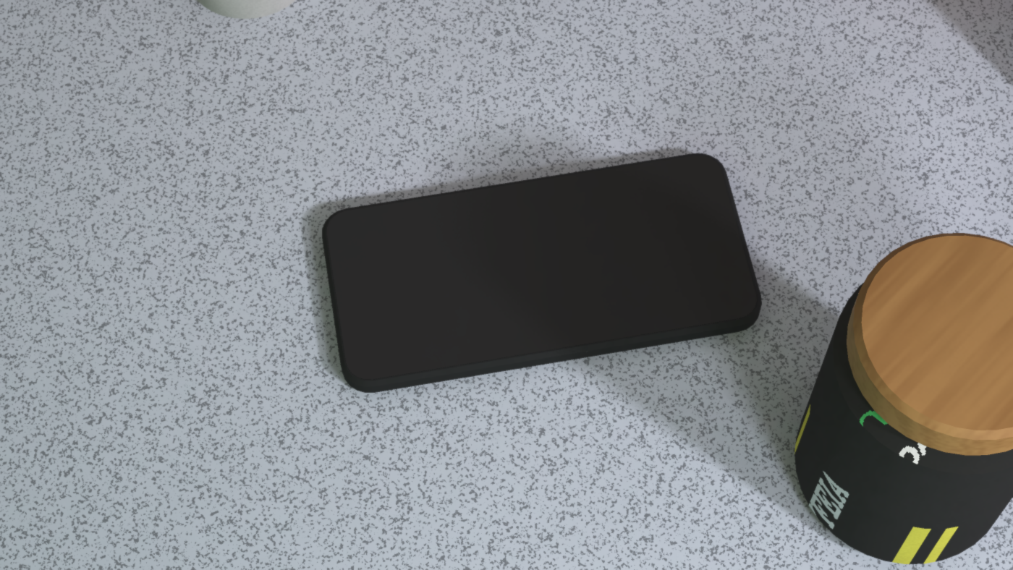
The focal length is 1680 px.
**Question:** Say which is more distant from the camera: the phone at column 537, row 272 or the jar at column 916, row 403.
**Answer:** The phone

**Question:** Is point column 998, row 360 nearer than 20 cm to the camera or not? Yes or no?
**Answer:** No

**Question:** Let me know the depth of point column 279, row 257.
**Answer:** 60.1 cm

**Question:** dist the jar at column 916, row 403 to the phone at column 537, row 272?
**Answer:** 16.9 cm

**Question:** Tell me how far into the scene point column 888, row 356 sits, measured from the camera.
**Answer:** 46.5 cm

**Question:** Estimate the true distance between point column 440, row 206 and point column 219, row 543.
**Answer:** 14.2 cm

